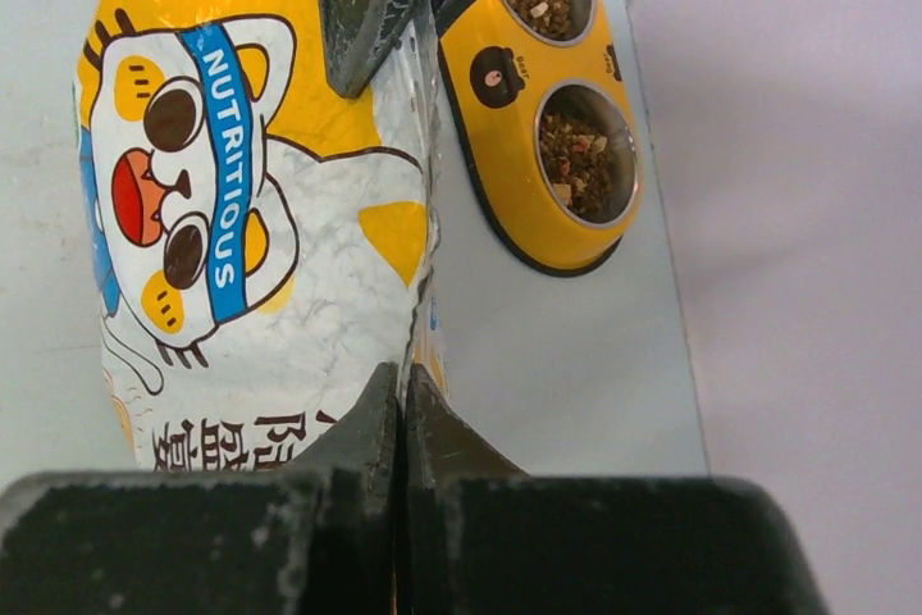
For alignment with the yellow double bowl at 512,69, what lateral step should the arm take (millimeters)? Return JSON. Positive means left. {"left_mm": -94}
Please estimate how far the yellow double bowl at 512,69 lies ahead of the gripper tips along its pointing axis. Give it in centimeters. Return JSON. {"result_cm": 36.9}
